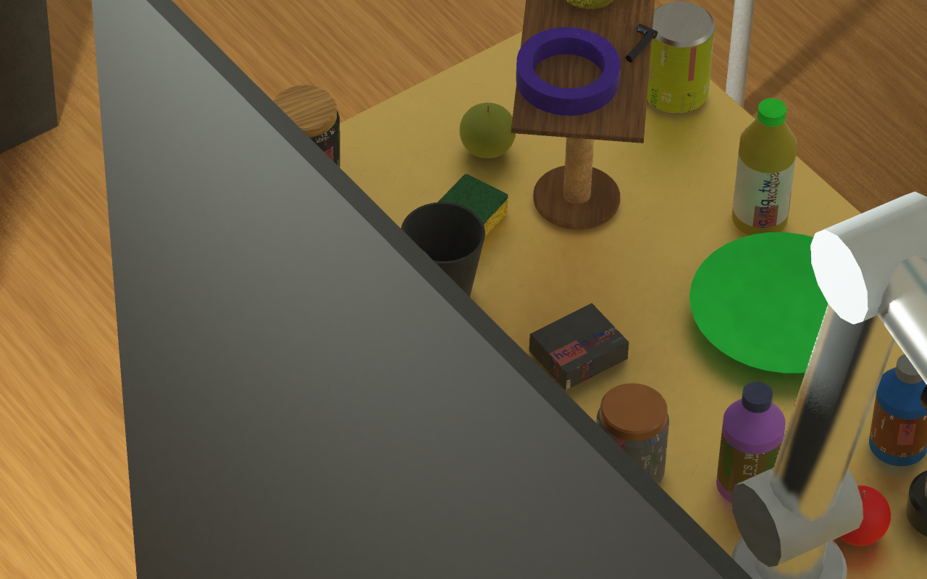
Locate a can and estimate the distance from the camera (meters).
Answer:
(681, 57), 3.959 meters

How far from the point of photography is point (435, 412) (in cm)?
339.2

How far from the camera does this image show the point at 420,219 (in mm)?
3802

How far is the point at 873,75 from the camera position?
5.275 m

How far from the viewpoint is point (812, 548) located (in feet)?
11.384

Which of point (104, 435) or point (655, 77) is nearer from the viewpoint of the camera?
point (655, 77)

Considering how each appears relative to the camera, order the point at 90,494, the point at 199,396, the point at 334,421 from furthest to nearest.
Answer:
the point at 90,494 → the point at 199,396 → the point at 334,421

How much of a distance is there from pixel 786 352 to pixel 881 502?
0.847 feet

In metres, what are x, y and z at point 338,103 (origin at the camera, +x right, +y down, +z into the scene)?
(-0.181, -0.270, 5.214)

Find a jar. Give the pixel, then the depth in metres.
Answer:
[637, 425], 3.583 metres

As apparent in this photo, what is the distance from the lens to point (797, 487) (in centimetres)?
339.9

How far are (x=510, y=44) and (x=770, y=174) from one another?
0.416 m

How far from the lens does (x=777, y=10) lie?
17.608 ft

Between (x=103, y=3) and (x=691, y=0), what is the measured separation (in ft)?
6.237

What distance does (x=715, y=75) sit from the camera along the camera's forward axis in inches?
207.45

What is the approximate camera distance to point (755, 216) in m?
3.878

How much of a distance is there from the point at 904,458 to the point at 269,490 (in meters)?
0.682

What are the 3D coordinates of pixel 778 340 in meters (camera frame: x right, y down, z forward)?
(0.333, 0.054, 3.794)

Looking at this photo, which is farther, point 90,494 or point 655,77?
point 90,494
